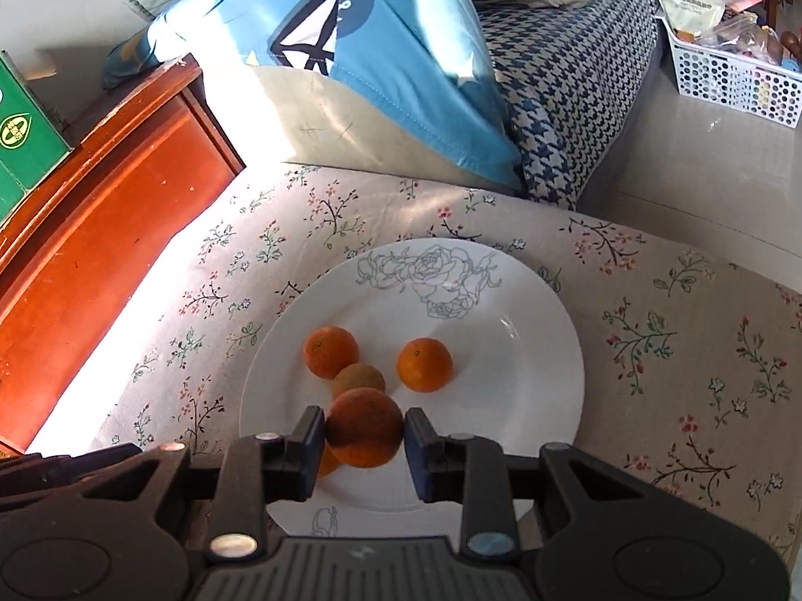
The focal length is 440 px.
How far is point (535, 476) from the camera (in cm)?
8.3
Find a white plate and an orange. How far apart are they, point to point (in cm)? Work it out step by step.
White plate: at (515, 390), depth ≈ 21.5 cm
Orange: at (424, 363), depth ≈ 22.2 cm
Offset in the image plane ≈ 5.0 cm
Depth offset = 22.2 − 21.5 = 0.7 cm
Straight-line distance = √(offset in the image plane² + depth offset²) = √(5.0² + 0.7²) = 5.0 cm
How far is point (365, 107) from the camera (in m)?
0.309
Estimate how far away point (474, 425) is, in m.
0.215
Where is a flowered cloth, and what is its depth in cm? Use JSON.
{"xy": [708, 363], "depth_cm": 17.9}
